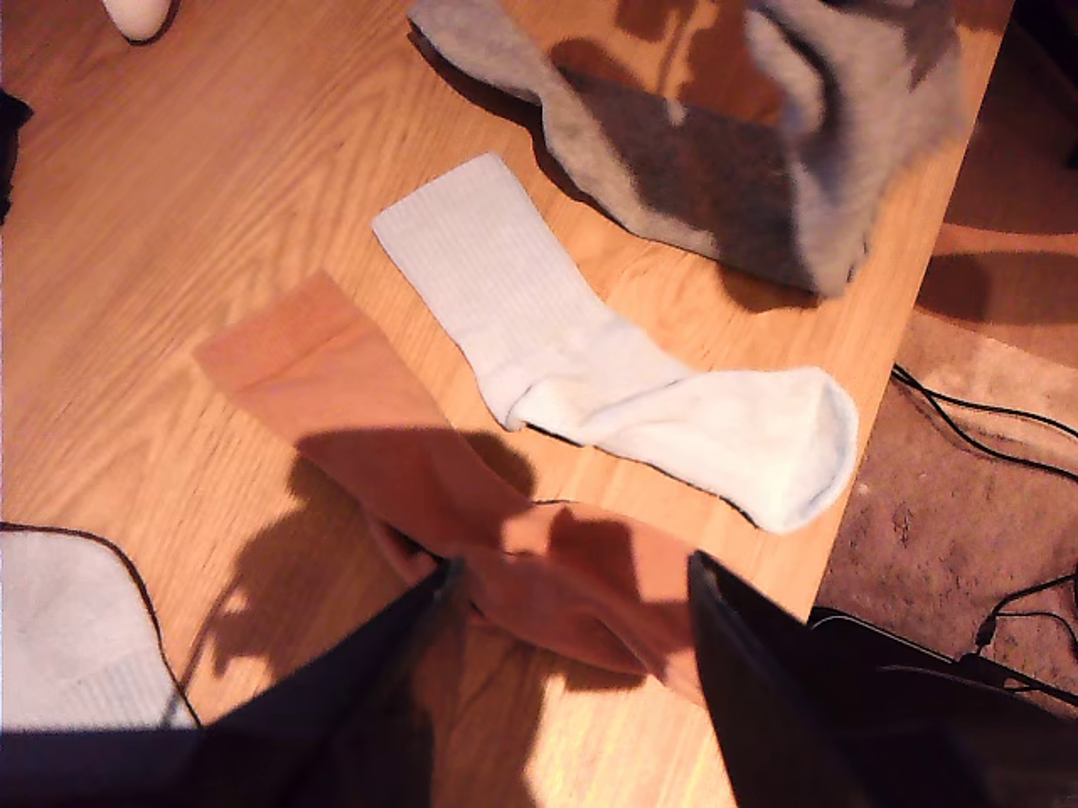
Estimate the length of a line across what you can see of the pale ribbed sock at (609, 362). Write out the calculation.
Physical size ≈ 23.3 cm
Edge pixels: (382, 213), (827, 506)
Size in the image = √((827 − 382)² + (506 − 213)²) = 533 px
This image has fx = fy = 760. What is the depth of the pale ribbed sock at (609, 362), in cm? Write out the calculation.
Depth = focal length × physical size / size in the image = 760 × 23.3 / 533 = 33.2 cm
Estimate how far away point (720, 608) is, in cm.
10.9
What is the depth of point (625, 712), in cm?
28.8
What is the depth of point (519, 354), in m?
0.336
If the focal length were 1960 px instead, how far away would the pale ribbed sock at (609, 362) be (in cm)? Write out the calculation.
Depth = focal length × physical size / size in the image = 1960 × 23.3 / 533 = 85.7 cm
